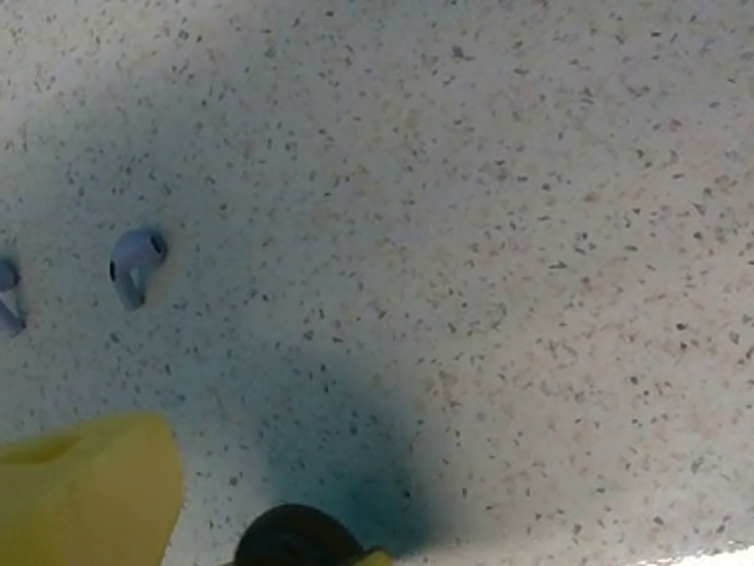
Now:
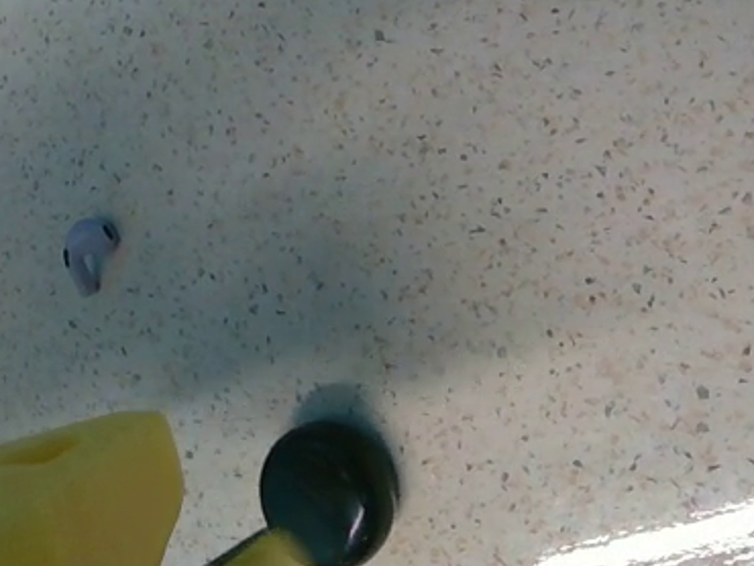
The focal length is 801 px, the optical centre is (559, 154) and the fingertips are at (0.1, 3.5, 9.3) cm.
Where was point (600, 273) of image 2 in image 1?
[693, 320]
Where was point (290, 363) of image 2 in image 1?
[345, 393]
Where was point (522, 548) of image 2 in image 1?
out of view
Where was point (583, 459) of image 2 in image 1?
[665, 516]
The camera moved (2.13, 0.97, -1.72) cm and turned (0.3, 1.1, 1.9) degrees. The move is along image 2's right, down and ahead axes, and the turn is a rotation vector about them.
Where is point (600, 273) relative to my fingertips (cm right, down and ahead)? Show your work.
In image 1: (693, 320)
Lens distortion: small
Corrected for the turn = (693, 320) rotated by (-0.3, -1.1, -1.9) degrees = (683, 320)
Parallax in x = 683 - 600 = 83 px
Pixels from centre = 683 - 559 = 124 px
Depth = (focal length * move right - pixels from centre * move ahead) / parallax = (801 * 2.13 - 124 * (-1.72)) / 83 = (1706.13 - (-213.28)) / 83 = 1919.41 / 83 = 23.1 cm
Right of the camera = (x - centre x) * depth / focal length = (600 - 559) * 23.1 / 801 = 1.2 cm
Down from the camera = (y - centre y) * depth / focal length = (273 - 154) * 23.1 / 801 = 3.4 cm
Offset = (right, down, depth) - fingertips = (1.2, 3.4, 23.1) - (0.1, 3.5, 9.3) = (1.1, -0.1, 13.8) cm
Between the fingers? no
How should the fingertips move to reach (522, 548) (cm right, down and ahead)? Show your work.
In image 1: out of view, so can't triangulate
Depth ≈ 24.9 cm
Right of the camera ≈ -1.1 cm
Down from the camera ≈ 12.4 cm
Offset = (right, down, depth) - fingertips = (-1.1, 12.4, 24.9) - (0.1, 3.5, 9.3) = (-1.2, 8.9, 15.6) cm
Between the fingers? no
